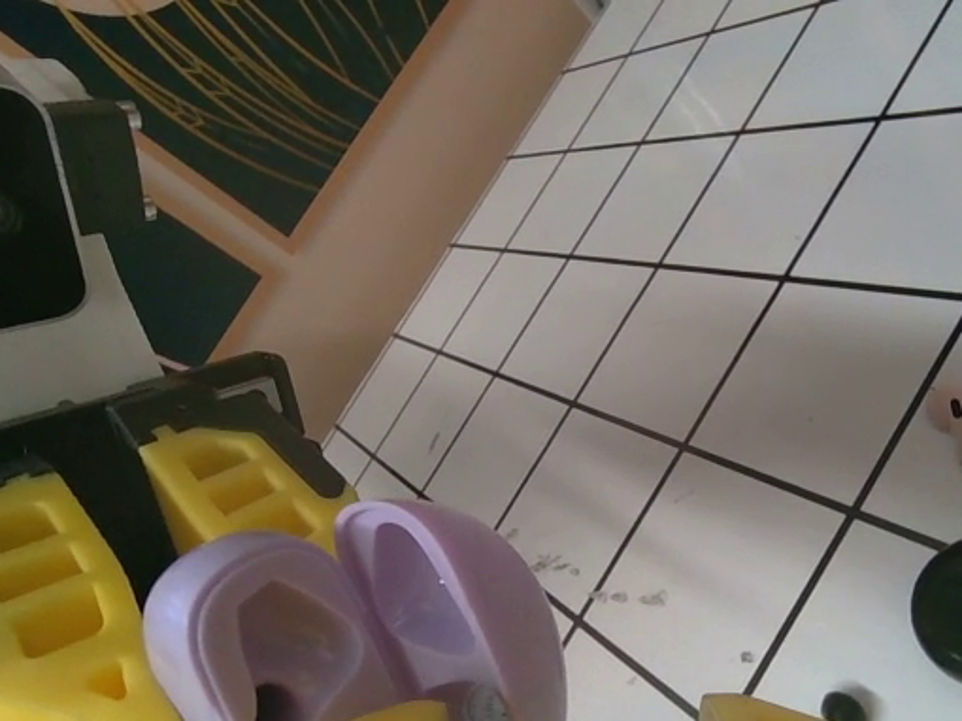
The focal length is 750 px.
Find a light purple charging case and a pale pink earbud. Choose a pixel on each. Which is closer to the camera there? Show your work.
Light purple charging case: at (280, 642), depth ≈ 9.6 cm
Pale pink earbud: at (949, 404), depth ≈ 27.0 cm
Comparison: 9.6 < 27.0
Closer: light purple charging case
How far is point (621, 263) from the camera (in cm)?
48.6
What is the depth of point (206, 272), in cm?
66.0
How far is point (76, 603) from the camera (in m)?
0.104
